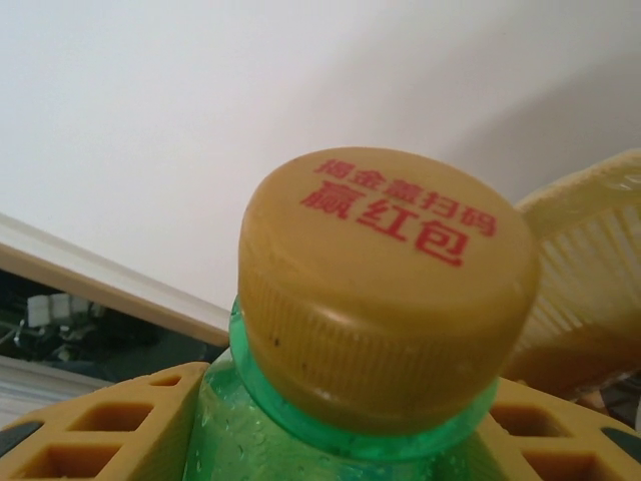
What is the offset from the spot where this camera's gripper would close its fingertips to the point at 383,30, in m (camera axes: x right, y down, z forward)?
(0.050, -0.197, 0.214)

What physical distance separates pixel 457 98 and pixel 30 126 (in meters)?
0.404

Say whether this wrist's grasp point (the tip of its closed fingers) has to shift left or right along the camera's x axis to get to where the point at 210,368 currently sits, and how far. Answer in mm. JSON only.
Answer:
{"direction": "left", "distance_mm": 22}

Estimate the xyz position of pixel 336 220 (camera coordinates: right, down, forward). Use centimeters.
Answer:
(0.3, -0.3, 6.1)

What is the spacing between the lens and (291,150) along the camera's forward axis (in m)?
0.402

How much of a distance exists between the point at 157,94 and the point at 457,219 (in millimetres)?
355

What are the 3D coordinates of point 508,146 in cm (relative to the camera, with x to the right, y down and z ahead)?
(19.1, -9.2, 39.4)

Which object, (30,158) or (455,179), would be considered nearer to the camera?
(455,179)

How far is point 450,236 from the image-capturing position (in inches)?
2.36

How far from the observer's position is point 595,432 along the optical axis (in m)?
0.061

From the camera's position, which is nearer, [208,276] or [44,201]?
[44,201]

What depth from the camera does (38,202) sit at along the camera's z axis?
18.09 inches

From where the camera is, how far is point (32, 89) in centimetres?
34.6

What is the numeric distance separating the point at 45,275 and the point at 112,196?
8.72 inches

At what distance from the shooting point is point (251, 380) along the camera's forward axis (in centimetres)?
6.4

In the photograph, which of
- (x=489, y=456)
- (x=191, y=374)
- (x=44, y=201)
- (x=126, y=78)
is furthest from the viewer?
(x=44, y=201)

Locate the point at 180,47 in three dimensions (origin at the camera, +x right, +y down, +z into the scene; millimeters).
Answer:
(-112, -155, 318)

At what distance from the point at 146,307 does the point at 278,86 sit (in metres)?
0.461

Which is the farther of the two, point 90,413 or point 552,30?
point 552,30

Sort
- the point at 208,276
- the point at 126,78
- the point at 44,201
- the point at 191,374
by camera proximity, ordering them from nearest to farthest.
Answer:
the point at 191,374, the point at 126,78, the point at 44,201, the point at 208,276

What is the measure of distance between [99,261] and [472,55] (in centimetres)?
52.6

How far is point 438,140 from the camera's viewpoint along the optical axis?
39.1 centimetres

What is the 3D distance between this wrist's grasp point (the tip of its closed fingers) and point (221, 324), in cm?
64.9

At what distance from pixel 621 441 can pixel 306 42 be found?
12.73 inches

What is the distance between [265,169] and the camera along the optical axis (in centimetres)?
42.3

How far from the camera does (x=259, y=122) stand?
1.232 ft

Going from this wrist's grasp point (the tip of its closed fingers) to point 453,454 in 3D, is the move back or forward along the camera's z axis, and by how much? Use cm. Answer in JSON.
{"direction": "back", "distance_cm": 2.9}
